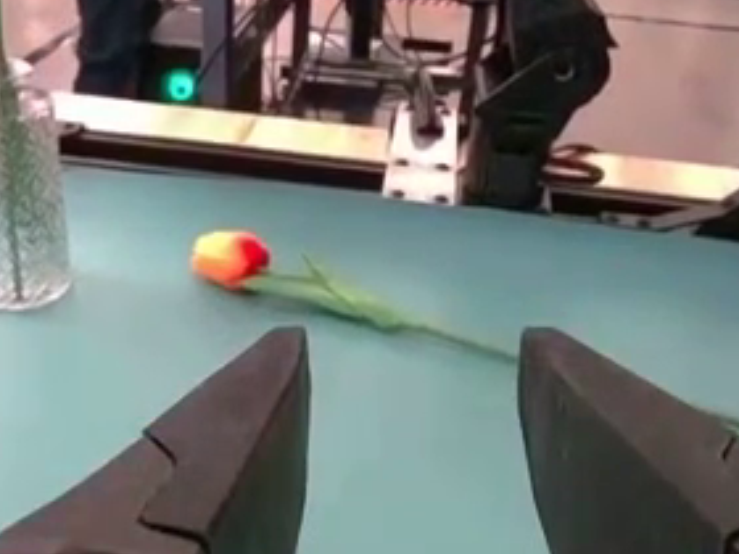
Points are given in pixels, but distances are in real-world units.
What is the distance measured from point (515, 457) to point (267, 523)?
344 mm

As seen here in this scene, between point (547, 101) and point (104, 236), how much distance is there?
29.5 centimetres

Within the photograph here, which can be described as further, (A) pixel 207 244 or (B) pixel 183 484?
(A) pixel 207 244

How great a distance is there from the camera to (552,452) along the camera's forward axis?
0.308 ft

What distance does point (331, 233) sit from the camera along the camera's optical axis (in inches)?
22.02

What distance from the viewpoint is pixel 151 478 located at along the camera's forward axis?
0.067m

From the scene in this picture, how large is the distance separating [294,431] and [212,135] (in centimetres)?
62.5

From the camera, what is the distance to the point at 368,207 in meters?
0.593

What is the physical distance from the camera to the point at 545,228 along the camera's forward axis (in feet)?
1.903

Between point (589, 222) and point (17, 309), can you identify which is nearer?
point (17, 309)

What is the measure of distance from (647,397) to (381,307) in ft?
1.315

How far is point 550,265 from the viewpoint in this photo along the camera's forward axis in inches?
21.45

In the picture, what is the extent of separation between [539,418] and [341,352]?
369mm

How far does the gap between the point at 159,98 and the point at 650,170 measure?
160.2cm

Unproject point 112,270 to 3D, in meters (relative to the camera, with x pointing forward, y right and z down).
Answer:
(0.510, -0.155, -0.004)

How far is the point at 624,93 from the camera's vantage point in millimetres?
3211

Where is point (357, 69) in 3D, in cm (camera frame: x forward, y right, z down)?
(263.9, -3.8, -64.9)

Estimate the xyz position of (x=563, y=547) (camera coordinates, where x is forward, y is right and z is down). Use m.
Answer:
(0.092, 0.020, 0.028)

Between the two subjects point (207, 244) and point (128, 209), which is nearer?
point (207, 244)

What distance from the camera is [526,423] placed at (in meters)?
0.104

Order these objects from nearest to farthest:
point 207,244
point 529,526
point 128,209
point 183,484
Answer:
point 183,484, point 529,526, point 207,244, point 128,209

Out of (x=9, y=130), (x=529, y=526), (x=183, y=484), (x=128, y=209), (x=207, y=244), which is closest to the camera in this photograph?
(x=183, y=484)

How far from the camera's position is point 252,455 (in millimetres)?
71
